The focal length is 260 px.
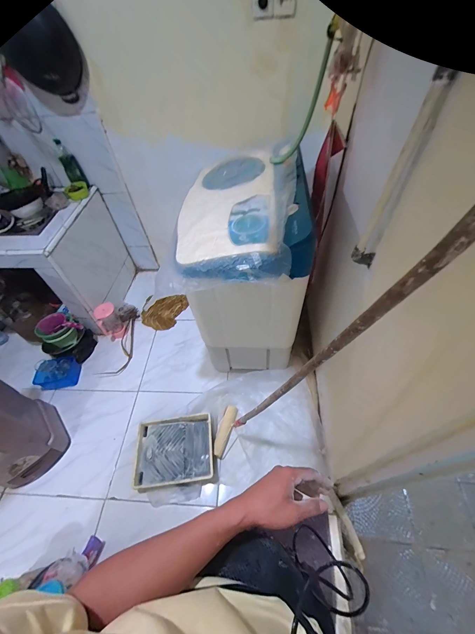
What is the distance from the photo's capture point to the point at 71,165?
1.581 m

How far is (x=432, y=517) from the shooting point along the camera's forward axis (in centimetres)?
119.2

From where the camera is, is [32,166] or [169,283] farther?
[32,166]

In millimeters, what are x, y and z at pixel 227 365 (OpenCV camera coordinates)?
(-55, 277, 1492)

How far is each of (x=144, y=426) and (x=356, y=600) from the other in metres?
1.113

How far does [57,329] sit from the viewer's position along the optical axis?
59.71 inches

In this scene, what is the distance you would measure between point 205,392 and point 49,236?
1.140 m

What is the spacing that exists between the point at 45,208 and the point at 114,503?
1.532 meters

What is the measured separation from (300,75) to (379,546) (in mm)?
2014

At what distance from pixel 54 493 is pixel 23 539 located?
0.172m

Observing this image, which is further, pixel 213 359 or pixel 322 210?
pixel 213 359

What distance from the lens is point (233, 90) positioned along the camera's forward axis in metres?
1.254

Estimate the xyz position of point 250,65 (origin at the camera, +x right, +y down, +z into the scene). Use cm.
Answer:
(5.7, -111.4, 117.0)

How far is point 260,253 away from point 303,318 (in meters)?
0.794

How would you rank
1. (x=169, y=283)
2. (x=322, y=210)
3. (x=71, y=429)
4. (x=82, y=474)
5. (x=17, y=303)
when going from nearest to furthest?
(x=169, y=283), (x=322, y=210), (x=82, y=474), (x=71, y=429), (x=17, y=303)

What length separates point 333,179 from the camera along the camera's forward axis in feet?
3.469

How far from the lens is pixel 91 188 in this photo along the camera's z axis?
1.577 meters

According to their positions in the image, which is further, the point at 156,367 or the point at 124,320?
the point at 124,320

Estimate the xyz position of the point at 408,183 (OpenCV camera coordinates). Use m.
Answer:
(0.369, -0.288, 0.570)

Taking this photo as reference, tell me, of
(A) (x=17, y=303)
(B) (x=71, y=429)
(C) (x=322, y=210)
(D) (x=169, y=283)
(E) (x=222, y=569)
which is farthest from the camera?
(A) (x=17, y=303)

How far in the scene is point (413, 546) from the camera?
1104 millimetres

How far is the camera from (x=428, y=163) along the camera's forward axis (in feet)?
1.734

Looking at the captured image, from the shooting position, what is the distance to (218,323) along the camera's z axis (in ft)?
3.668
